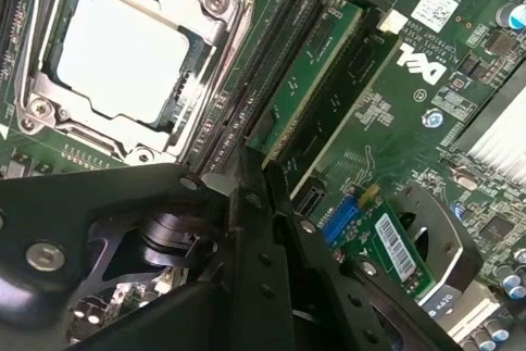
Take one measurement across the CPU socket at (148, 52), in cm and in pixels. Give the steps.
Physical span ~ 7.7 cm
Edge pixels: (30, 29), (227, 69)
Apparent span = sqrt((227 - 30)**2 + (69 - 29)**2) = 201 px
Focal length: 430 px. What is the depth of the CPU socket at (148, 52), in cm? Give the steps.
Depth = focal length * physical span / apparent span = 430 * 7.7 / 201 = 16.5 cm
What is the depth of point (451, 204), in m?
0.192
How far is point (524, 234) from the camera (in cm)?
19.9
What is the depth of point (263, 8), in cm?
15.7
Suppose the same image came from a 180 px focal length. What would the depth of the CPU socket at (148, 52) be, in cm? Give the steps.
Depth = focal length * physical span / apparent span = 180 * 7.7 / 201 = 6.9 cm
